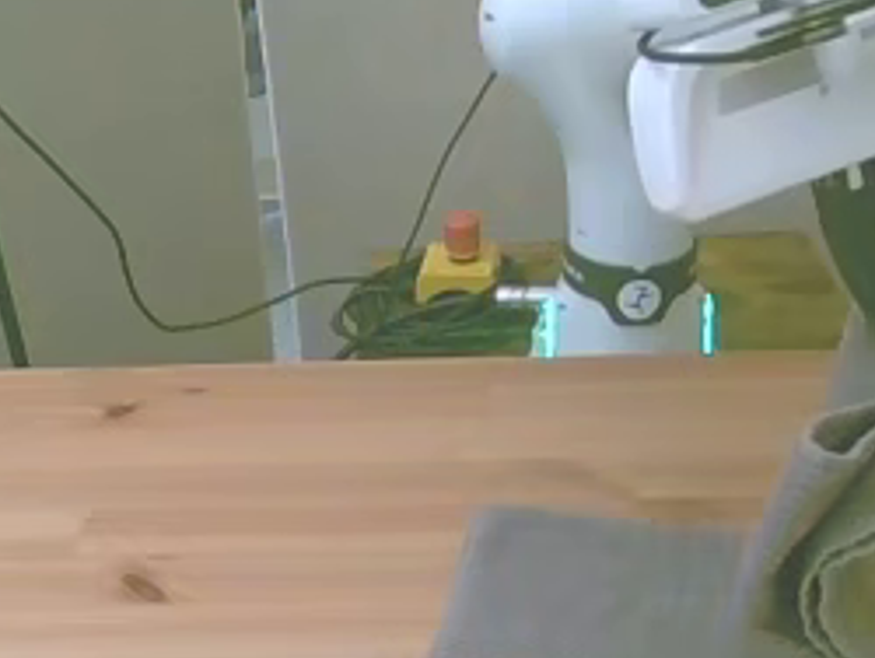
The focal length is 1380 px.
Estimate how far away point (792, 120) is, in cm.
58.8
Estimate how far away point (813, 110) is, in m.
0.59
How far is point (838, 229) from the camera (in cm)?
62.8
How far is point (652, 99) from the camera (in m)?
0.58
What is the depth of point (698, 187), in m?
0.58
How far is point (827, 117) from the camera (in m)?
0.59
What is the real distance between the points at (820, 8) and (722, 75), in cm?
4.8
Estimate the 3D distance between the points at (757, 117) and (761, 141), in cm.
1.0
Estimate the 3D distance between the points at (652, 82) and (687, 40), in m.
0.02
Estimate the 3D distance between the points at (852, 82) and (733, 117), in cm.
5.7
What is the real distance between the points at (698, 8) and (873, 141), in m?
0.11
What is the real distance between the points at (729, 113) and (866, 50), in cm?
6.9
